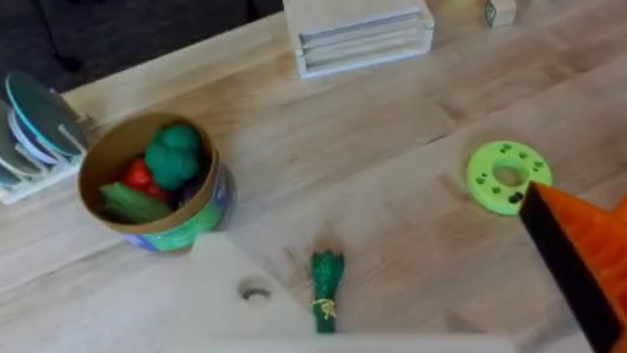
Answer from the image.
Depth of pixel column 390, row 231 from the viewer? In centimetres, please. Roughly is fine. 49 cm, roughly.
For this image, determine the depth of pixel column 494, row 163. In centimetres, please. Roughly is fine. Around 50 cm.
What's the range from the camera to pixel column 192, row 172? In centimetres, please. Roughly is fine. The camera is 46 cm from pixel column 192, row 172.
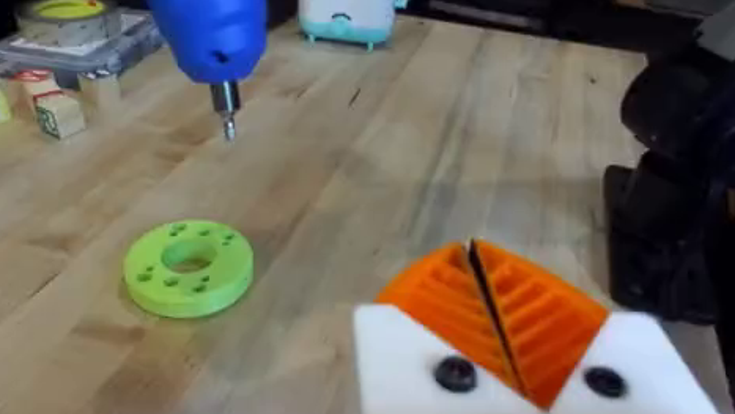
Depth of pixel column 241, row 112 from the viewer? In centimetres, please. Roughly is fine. 62 cm, roughly.
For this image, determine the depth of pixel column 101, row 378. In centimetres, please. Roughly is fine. Around 33 cm.
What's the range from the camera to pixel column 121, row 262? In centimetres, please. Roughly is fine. The camera is 41 cm from pixel column 121, row 262.
